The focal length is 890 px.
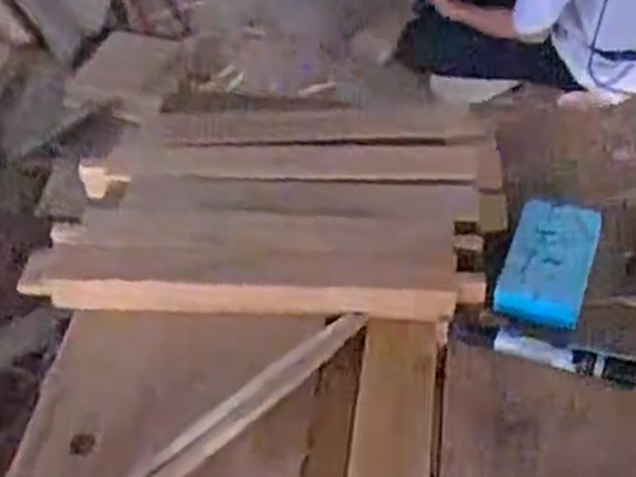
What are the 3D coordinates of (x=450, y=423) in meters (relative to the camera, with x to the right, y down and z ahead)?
(0.090, 0.125, 0.596)

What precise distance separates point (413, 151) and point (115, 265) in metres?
0.25

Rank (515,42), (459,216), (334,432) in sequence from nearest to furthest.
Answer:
(334,432) < (459,216) < (515,42)

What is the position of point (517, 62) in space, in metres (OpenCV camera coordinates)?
(0.457, -0.403, 1.985)

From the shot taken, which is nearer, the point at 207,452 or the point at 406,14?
the point at 207,452

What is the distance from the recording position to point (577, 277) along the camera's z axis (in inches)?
24.98

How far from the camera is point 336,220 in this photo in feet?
2.23

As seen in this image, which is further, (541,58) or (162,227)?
(541,58)

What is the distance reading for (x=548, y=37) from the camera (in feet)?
5.95

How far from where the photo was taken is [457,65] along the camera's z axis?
2030mm

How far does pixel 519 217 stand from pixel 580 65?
4.388 feet

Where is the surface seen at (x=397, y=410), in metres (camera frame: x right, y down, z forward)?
(0.054, 0.116, 0.601)

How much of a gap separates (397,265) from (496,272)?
0.07 meters

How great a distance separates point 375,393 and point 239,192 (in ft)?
0.66

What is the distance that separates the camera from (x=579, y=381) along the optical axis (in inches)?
23.47

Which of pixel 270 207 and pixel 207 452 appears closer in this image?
pixel 207 452

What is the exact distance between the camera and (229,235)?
689 millimetres

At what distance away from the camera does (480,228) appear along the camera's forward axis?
0.66 m

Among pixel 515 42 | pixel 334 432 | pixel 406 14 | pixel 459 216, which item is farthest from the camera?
pixel 515 42

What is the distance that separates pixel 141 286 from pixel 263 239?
0.10 metres

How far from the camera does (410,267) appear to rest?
25.22 inches

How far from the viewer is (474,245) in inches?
25.56

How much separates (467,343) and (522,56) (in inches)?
57.32
